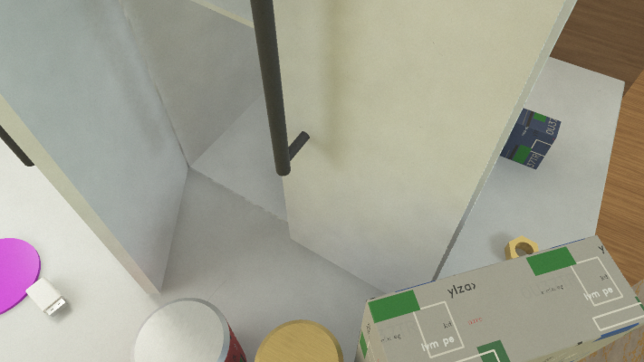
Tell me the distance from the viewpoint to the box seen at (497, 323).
10.7 inches.
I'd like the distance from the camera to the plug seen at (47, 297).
19.5 inches.
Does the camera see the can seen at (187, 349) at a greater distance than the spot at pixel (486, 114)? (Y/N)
Y.
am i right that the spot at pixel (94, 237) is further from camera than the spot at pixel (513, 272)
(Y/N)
Y.
